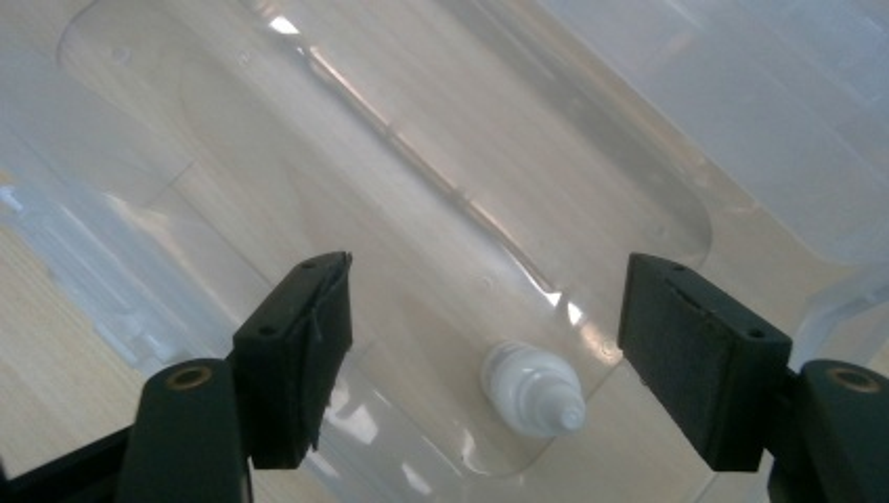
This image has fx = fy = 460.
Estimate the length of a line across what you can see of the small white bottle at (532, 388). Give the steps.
Physical size ≈ 3.3 cm
Edge pixels: (532, 346), (532, 436)
Size in pixels = 436 − 346 = 90 px
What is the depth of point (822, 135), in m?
0.237
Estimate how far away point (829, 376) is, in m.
0.064
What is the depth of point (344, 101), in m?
0.224
